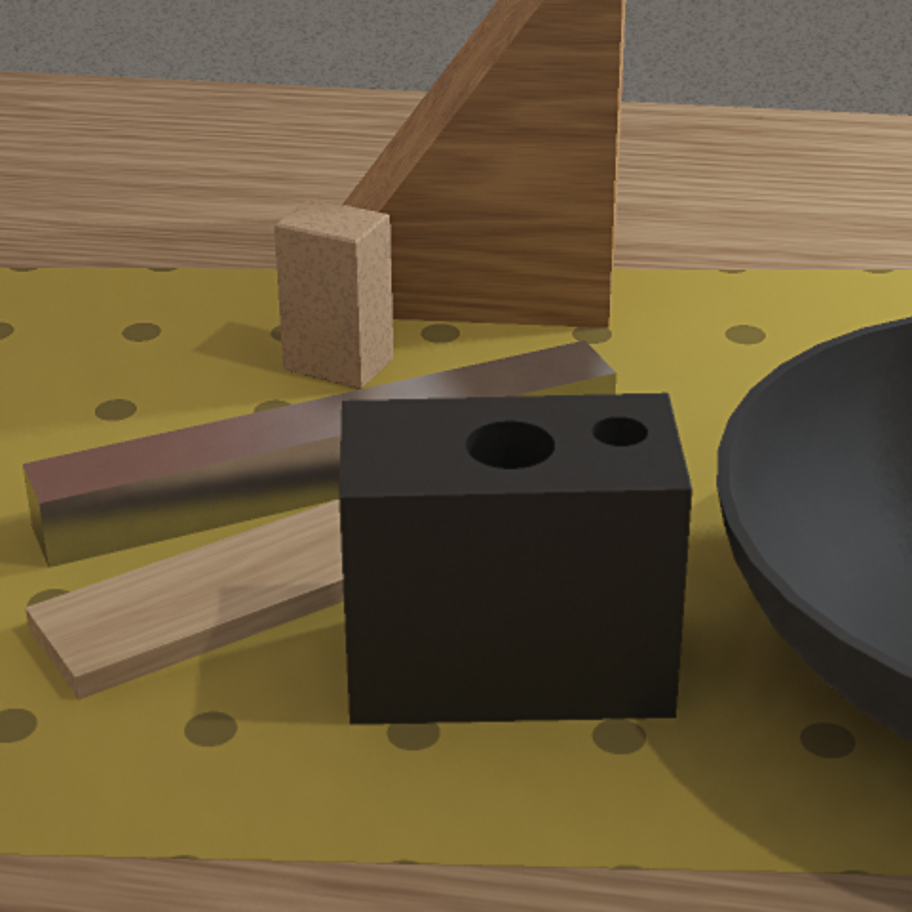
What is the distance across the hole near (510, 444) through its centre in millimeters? 21
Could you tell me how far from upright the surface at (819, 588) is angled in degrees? 54
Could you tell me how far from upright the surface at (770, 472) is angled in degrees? 28
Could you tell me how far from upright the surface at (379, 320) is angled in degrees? 0
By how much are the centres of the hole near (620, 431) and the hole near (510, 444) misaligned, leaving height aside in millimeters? 26
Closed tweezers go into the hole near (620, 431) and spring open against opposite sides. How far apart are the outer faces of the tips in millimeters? 13
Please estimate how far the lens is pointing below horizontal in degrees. 33
